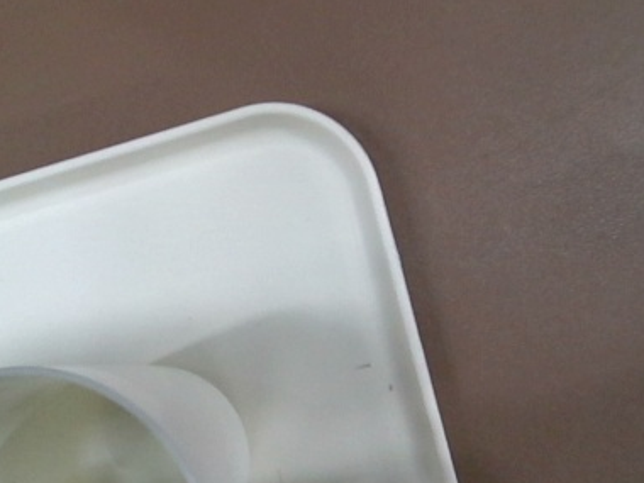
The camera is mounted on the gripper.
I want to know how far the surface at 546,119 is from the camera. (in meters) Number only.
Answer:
0.205
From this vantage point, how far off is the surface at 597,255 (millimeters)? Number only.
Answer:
201
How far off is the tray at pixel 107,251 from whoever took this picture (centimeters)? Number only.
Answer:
21.3
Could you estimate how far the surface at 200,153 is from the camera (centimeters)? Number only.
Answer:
21.1
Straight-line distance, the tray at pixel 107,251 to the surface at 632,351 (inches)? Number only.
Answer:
6.6
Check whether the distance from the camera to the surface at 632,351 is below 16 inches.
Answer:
Yes.
